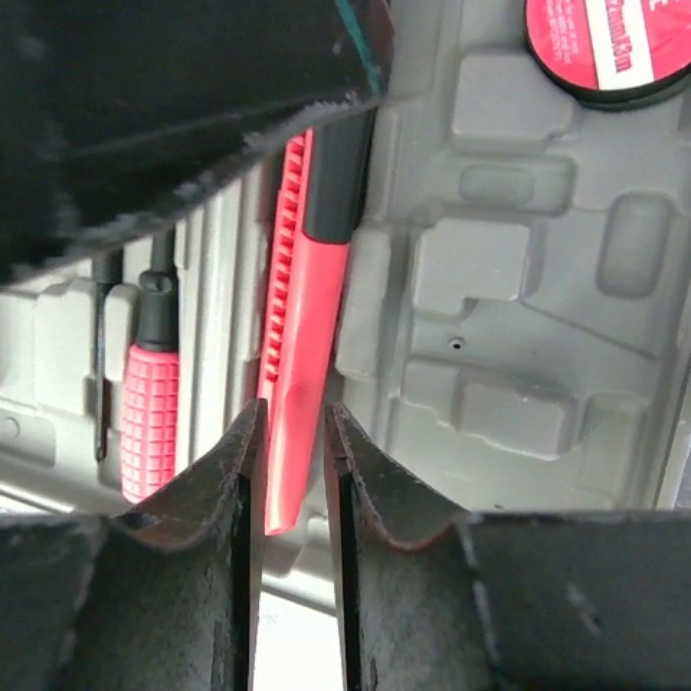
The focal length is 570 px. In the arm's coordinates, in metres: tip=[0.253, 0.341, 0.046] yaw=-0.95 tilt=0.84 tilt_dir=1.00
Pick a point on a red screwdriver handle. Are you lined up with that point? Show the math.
Red screwdriver handle: at (153, 373)
Going straight down, the gripper lands at: (310, 404)
Offset right in the picture ≈ -0.053 m
Offset up in the picture ≈ 0.006 m
Picture right, in the arm's axes = (cos(yaw), sin(yaw)) = (cos(-0.95), sin(-0.95)) = (0.582, -0.813)
Picture up, in the arm's axes = (-sin(yaw), cos(yaw)) = (0.813, 0.582)
Move = offset right × picture right + offset up × picture up = -0.053 × (0.582, -0.813) + 0.006 × (0.813, 0.582) = (-0.026, 0.047) m
Goal = tip + move = (0.253, 0.341) + (-0.026, 0.047) = (0.227, 0.388) m
Distance to move = √((-0.026)² + 0.047²) = 0.054 m
Lined up (within 0.02 m)? 0.054 ≥ 0.02, so no
